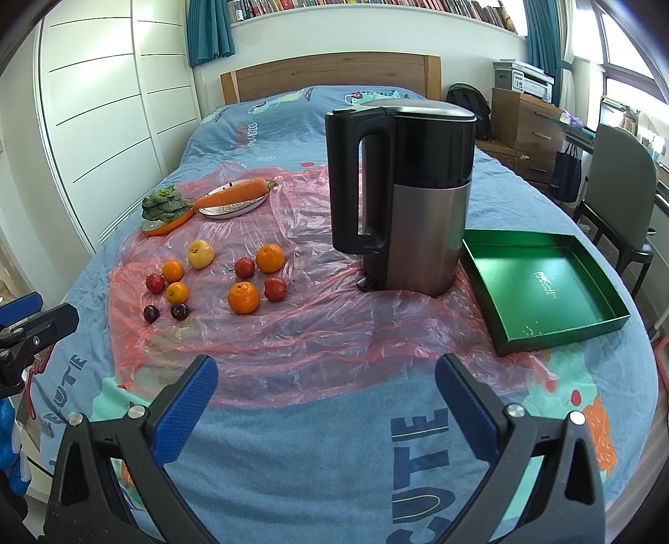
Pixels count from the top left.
**Question:** How far from the empty green square tray near <544, 288> is pixel <143, 399> in centimetres? Leave out the unit.
**Answer:** 59.4

**Question:** How far from pixel <443, 245> is pixel <320, 122> in centimetres? Leave out the unit.
**Answer:** 105.1

**Question:** How far from pixel <255, 315> is pixel <208, 308> in centimetres? Leave out the unit.
**Answer:** 8.2

**Question:** How far from pixel <198, 458> is pixel <317, 452> in centimetres? Leave out the unit.
**Answer:** 12.6

**Question:** Measured from the camera, is the empty green square tray near <544, 288> farther than pixel <317, 452>? (yes/no)
**Answer:** yes

**Question:** Depth check: which is nearer the camera, pixel <198, 458> or pixel <320, 122>?
**Answer:** pixel <198, 458>

**Question:** Which of pixel <208, 308> and pixel <443, 245> is the camera farther from?
**Answer:** pixel <208, 308>

**Question:** How far is pixel <255, 315> from where the picture was taken in centimetres? Leave out the unit.
**Answer:** 33.2

